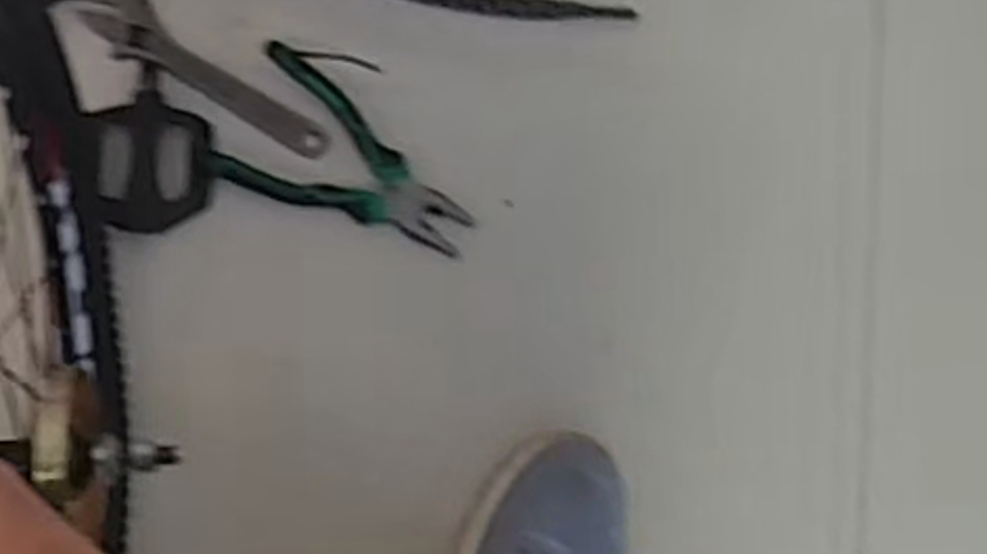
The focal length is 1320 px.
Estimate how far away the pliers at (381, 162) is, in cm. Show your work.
Edge pixels: (215, 155), (460, 253)
Real size parallel to the image plane ≈ 17.9 cm
Apparent size = √((460 − 215)² + (253 − 155)²) = 264 px
Depth = focal length × real size / apparent size = 1320 × 17.9 / 264 = 89.5 cm
